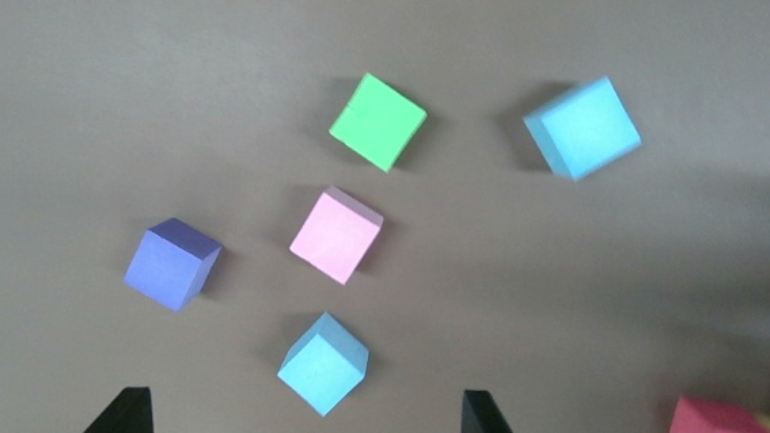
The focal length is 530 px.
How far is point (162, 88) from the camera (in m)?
0.52
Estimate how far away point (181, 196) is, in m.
0.54
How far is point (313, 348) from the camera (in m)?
0.49
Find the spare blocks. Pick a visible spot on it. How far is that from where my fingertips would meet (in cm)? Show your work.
Where the fingertips would meet: pixel (306, 420), depth ≈ 16.4 cm
Spare blocks: pixel (336, 236), depth ≈ 46.9 cm
Forward = object depth - fingertip depth = 46.9 - 16.4 = 30.5 cm
Right of the fingertips ≈ 0.7 cm
Down from the fingertips ≈ -4.8 cm
Total distance = √(forward² + right² + down²) = √(30.5² + 0.7² + (-4.8)²) = 30.9 cm
